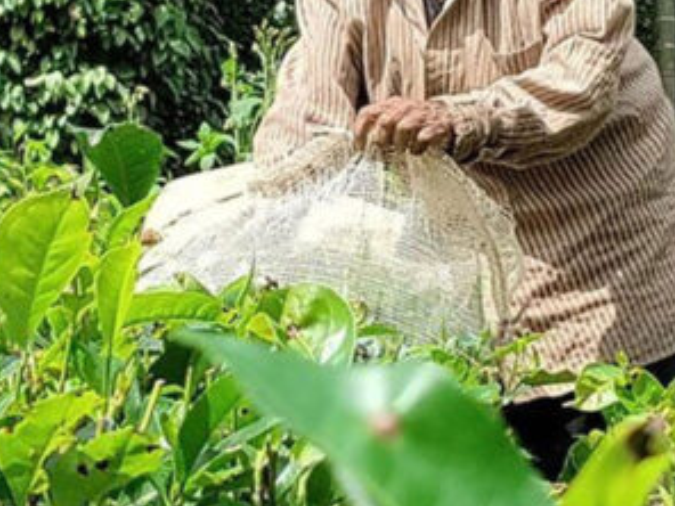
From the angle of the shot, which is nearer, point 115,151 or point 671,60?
point 115,151

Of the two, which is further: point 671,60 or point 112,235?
point 671,60

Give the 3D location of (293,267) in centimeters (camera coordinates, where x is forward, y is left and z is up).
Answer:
(173, 5, -2)

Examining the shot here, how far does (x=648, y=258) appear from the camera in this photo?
2.29 meters

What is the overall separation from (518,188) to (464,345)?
2.78 ft

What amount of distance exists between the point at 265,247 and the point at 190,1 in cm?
851

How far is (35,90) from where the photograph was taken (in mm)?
9580

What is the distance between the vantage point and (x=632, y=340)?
2.28m

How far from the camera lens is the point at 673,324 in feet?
7.65

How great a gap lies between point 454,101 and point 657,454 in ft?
5.61

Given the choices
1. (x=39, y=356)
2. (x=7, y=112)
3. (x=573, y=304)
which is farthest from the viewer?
(x=7, y=112)

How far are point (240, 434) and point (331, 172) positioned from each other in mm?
1337

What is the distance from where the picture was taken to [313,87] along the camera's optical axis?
2157mm

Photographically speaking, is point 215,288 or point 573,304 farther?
point 573,304

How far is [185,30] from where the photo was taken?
964 centimetres

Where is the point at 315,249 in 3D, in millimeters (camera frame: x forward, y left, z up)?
(1762, 24, 4)

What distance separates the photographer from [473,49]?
7.13ft

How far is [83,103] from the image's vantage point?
9315 mm

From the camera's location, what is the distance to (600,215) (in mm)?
2238

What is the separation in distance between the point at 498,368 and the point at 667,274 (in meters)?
1.16

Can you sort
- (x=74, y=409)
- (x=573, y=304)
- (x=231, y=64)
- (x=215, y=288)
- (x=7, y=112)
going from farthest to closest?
1. (x=7, y=112)
2. (x=231, y=64)
3. (x=573, y=304)
4. (x=215, y=288)
5. (x=74, y=409)

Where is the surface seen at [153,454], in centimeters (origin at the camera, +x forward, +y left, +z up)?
(50, 6, -6)

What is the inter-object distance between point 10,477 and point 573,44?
1.57m
